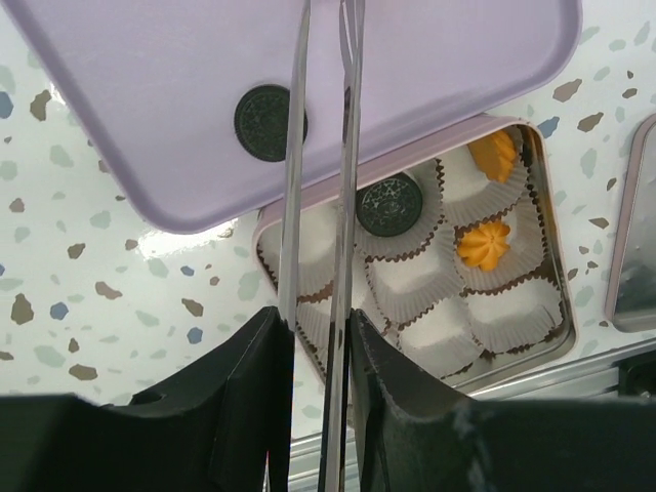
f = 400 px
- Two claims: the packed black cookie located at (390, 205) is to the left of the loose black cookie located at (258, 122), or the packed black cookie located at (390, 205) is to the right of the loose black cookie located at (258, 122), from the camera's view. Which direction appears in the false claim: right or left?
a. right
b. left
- b
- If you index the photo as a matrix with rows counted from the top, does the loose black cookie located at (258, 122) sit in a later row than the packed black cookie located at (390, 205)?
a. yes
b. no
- b
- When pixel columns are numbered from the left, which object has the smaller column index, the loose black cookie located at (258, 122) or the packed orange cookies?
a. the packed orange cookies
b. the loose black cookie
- b
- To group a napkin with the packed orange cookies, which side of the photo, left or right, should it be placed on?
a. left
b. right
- b
